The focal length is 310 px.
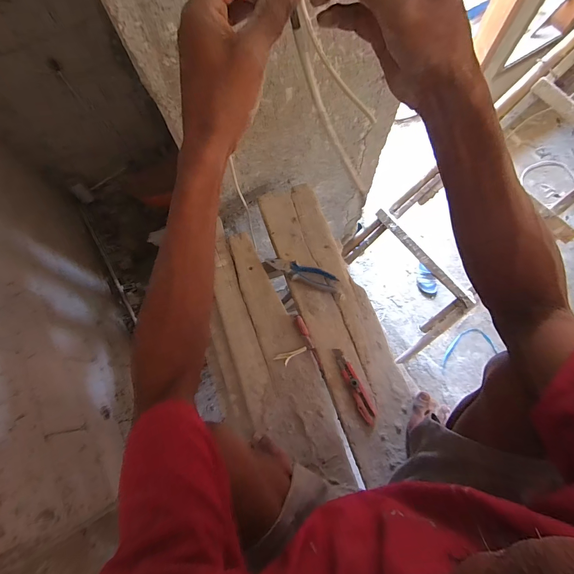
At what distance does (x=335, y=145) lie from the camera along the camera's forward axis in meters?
1.00

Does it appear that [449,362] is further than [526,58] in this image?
No

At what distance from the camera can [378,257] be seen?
2.02 metres

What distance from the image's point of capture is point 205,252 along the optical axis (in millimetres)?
292

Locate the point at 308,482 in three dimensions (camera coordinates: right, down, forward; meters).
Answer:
(0.028, 0.254, 0.408)

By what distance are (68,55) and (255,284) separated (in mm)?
2070

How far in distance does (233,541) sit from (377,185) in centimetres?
159.8

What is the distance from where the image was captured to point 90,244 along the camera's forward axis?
94.31 inches

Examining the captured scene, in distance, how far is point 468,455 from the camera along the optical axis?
358mm

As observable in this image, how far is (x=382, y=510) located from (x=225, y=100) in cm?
37.8

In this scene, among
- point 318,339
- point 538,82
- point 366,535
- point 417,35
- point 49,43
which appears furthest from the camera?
point 49,43

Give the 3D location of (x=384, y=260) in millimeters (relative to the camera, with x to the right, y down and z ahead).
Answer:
(629, -173, 2018)

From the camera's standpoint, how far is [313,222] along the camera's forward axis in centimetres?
85.3

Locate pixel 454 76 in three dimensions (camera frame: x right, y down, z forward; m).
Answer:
(0.122, -0.153, 0.229)

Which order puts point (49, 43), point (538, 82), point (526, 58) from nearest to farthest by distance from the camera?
point (538, 82)
point (49, 43)
point (526, 58)

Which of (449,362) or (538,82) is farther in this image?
(449,362)

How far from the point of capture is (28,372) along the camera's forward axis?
44.15 inches

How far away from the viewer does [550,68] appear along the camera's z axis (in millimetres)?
1190

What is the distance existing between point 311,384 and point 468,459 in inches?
15.36

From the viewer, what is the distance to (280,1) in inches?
8.89

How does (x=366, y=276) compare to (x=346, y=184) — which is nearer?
(x=346, y=184)

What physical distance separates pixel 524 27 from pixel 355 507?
2.39 metres

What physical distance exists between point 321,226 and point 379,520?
670 millimetres
